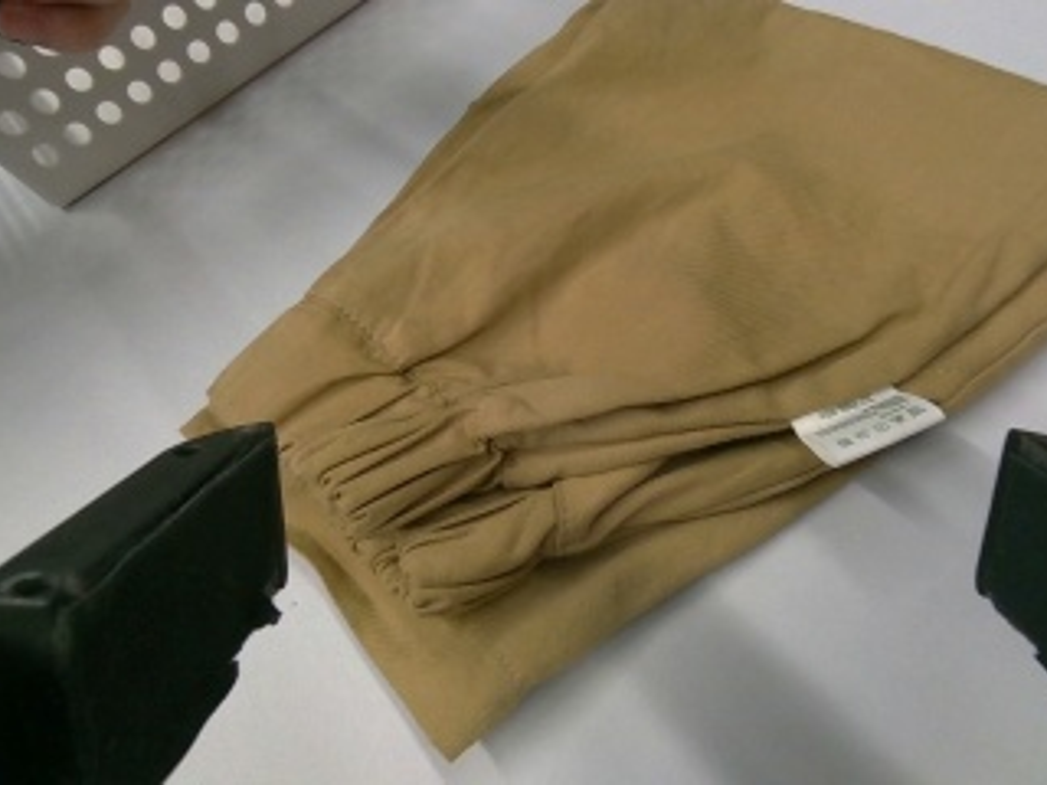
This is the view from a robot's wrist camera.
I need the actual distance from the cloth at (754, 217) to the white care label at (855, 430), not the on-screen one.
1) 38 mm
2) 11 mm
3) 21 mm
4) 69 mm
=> 4
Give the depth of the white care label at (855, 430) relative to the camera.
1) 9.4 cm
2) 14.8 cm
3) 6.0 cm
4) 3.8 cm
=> 2
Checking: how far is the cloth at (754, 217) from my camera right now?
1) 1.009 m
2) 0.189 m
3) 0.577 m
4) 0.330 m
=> 2
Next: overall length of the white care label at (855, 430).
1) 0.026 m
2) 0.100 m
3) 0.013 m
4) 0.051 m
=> 1
